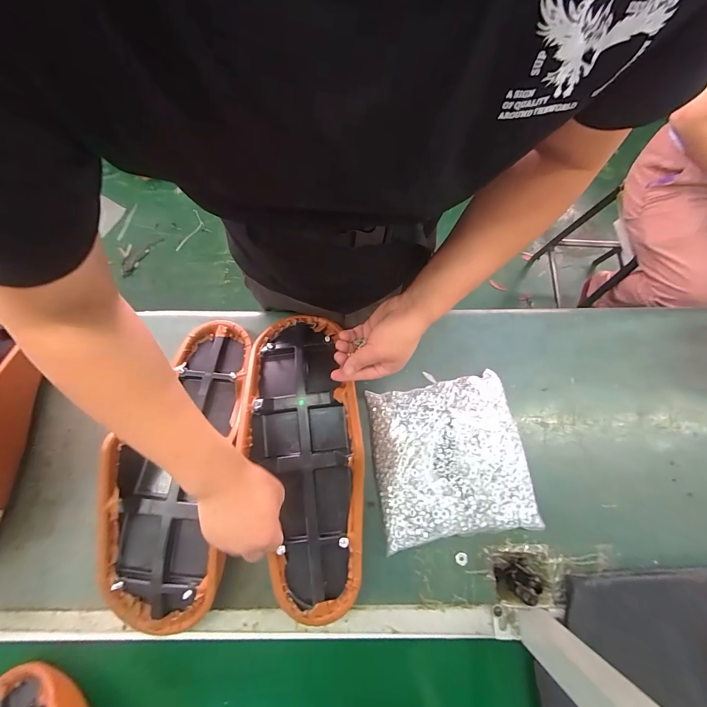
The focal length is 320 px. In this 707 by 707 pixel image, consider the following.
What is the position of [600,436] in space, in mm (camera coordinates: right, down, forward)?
(444, 150, 584)

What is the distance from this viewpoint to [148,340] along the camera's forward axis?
32.5 cm

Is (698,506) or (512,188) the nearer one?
(512,188)

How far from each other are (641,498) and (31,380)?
3.551 feet

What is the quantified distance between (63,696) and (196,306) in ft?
4.274

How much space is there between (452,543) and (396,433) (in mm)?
193

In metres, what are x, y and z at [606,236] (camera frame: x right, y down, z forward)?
(1.069, -0.495, 1.374)

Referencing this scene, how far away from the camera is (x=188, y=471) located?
12.72 inches

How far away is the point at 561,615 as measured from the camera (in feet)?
1.570

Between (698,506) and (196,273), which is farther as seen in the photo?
(196,273)

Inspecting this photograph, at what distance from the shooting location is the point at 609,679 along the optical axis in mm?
328

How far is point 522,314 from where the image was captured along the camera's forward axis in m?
0.658

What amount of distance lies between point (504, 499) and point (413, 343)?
0.960 feet

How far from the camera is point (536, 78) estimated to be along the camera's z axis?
174 mm

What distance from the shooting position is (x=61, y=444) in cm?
57.8

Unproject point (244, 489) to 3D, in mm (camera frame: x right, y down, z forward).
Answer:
(-124, 154, 368)

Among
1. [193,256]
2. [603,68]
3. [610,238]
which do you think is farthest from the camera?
[193,256]

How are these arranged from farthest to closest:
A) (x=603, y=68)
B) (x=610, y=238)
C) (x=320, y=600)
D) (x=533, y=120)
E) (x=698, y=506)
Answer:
(x=610, y=238), (x=698, y=506), (x=320, y=600), (x=533, y=120), (x=603, y=68)

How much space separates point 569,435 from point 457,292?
0.389 m

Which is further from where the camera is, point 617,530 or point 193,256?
point 193,256

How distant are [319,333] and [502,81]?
0.468m

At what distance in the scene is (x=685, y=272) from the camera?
0.827 meters

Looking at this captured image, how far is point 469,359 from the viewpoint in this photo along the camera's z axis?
62.3 centimetres
